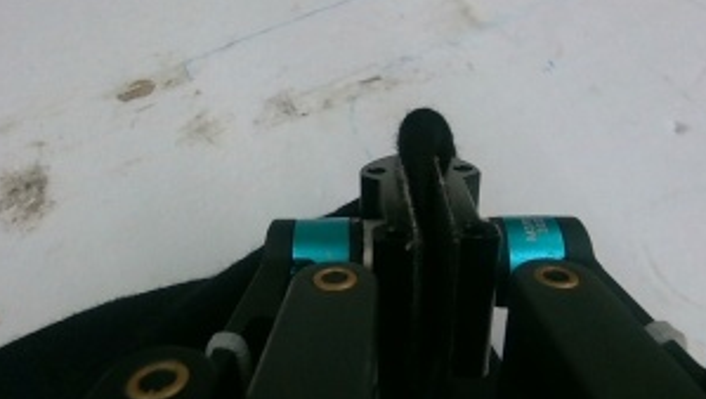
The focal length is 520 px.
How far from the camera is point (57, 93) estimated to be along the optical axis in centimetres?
24.5

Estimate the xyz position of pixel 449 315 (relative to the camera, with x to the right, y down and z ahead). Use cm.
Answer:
(1.7, 2.1, 8.9)

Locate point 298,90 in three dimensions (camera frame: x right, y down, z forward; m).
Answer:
(-0.024, -0.048, 0.231)

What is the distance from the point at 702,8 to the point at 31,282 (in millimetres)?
308

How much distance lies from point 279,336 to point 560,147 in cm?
16.8

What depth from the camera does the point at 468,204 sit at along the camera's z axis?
0.095 m

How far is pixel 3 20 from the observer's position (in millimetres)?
282

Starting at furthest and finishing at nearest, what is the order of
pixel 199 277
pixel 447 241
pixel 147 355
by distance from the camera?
pixel 199 277 → pixel 447 241 → pixel 147 355

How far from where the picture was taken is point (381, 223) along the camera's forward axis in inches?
3.71

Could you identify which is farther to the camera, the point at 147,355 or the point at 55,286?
the point at 55,286

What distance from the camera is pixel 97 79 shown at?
0.248 meters

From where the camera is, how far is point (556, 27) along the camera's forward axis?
239mm

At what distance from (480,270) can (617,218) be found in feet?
0.393

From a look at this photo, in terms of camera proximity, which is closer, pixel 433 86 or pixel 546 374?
pixel 546 374

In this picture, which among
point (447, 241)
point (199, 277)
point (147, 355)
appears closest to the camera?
point (147, 355)

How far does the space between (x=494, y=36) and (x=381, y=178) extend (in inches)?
6.30

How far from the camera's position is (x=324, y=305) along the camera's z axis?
7.0cm

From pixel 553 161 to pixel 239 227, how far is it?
123 millimetres

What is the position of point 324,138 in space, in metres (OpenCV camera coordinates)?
(-0.011, -0.025, 0.214)

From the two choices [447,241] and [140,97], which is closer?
[447,241]

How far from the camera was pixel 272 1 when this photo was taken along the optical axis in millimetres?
269

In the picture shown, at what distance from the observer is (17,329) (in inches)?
7.06

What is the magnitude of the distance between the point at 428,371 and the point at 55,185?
0.607 ft
